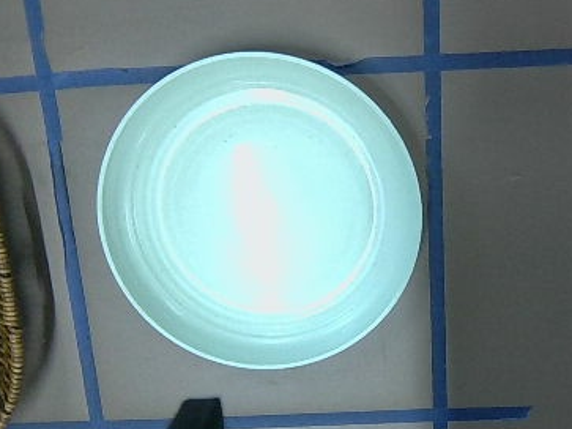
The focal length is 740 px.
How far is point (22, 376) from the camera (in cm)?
50.5
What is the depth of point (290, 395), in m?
0.508
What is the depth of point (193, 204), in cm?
46.4
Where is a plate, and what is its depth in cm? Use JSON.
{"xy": [260, 213], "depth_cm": 46.7}
